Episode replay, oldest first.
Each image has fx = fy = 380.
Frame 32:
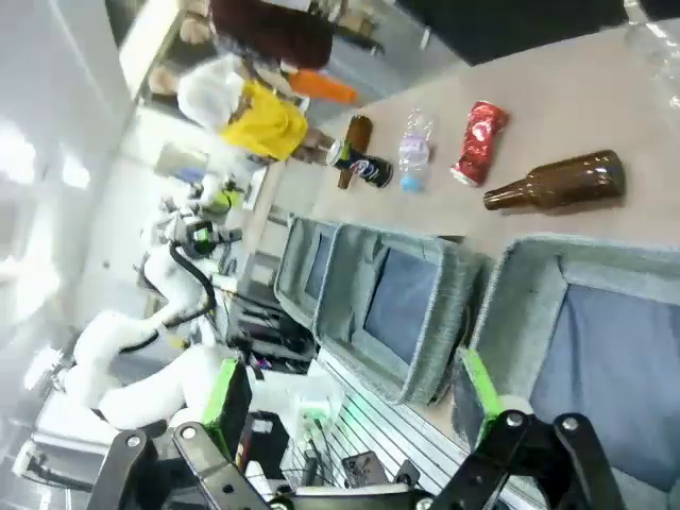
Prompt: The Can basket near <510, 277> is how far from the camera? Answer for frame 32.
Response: Approximately 0.38 m

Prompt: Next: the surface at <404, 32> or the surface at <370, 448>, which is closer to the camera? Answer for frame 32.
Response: The surface at <370, 448>

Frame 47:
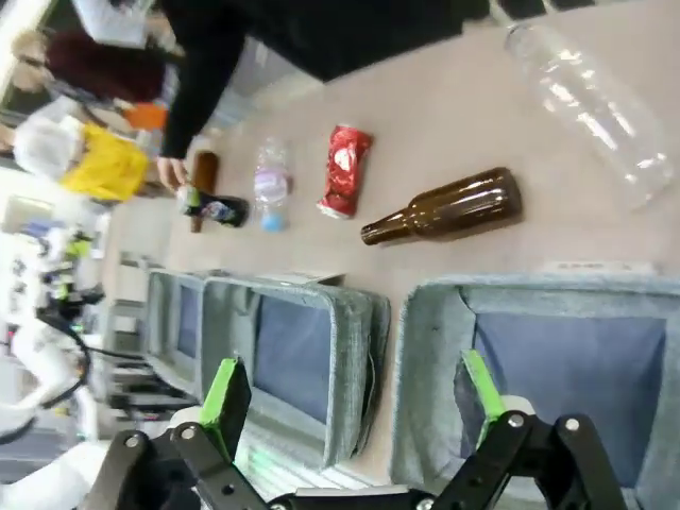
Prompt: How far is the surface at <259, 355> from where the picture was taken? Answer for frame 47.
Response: Approximately 0.63 m

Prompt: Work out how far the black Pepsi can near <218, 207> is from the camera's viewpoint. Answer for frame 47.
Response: Approximately 0.69 m

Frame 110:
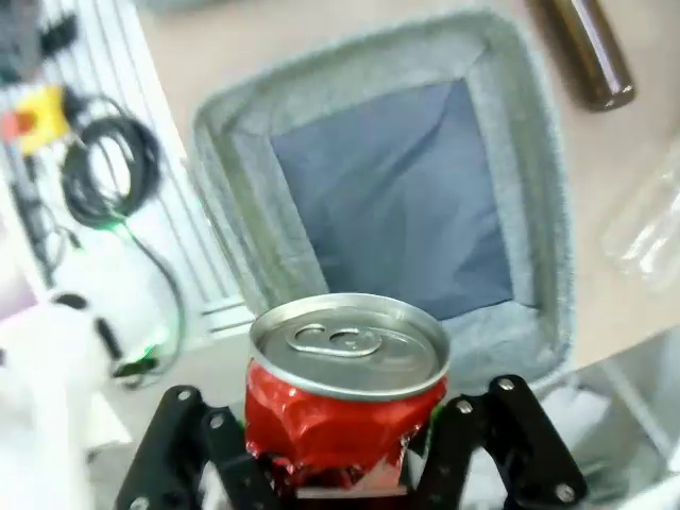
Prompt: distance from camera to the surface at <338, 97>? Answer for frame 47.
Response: Approximately 0.60 m

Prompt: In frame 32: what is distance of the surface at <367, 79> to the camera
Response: Approximately 1.98 m

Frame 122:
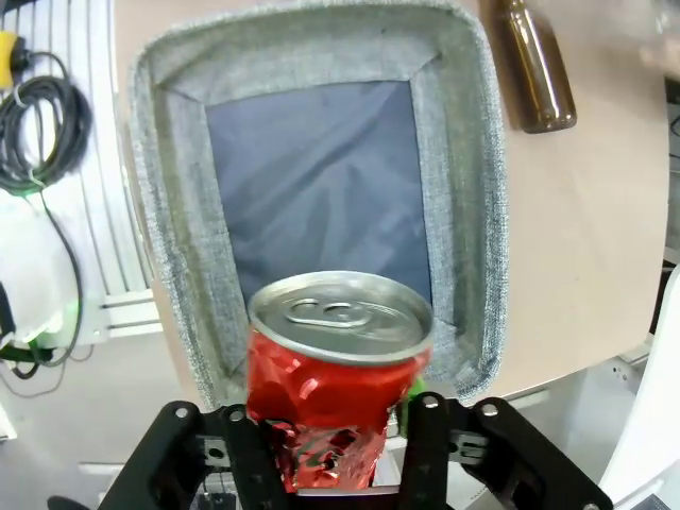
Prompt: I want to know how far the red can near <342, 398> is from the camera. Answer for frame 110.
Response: Approximately 0.10 m

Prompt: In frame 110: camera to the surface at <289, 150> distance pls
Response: Approximately 0.30 m

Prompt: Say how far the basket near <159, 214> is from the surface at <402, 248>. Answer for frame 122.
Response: Approximately 0.19 m

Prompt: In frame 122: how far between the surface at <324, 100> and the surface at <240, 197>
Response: Approximately 0.10 m

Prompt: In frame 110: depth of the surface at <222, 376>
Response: Approximately 0.59 m

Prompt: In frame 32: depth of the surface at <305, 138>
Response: Approximately 2.62 m

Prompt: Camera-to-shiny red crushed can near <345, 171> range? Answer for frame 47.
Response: Approximately 0.51 m

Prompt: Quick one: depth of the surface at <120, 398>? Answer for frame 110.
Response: Approximately 0.61 m

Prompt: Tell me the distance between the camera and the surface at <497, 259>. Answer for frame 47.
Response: Approximately 0.38 m

